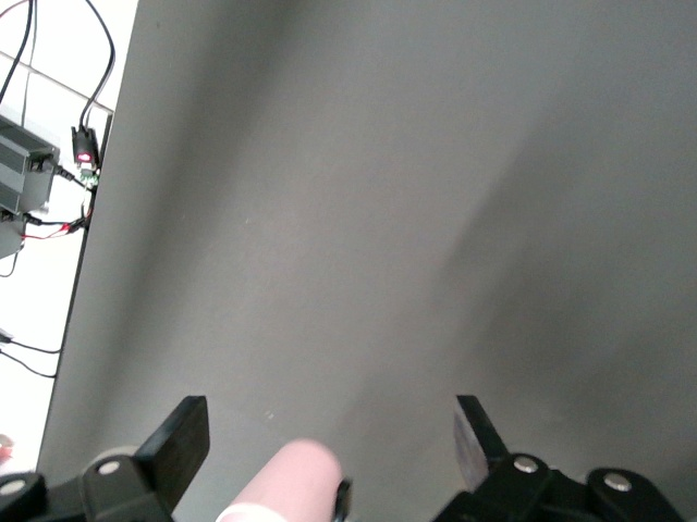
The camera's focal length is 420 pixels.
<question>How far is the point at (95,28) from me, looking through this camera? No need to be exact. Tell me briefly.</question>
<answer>0.56 m, roughly.</answer>
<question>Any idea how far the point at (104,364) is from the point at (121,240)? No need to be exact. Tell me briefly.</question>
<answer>The distance is about 0.28 m.</answer>
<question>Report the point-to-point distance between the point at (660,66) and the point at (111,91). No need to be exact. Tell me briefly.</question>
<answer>Looks like 0.71 m.</answer>
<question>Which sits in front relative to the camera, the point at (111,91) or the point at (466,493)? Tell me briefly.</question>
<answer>the point at (466,493)</answer>
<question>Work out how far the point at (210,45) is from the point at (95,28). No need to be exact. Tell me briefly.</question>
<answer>About 0.16 m apart.</answer>
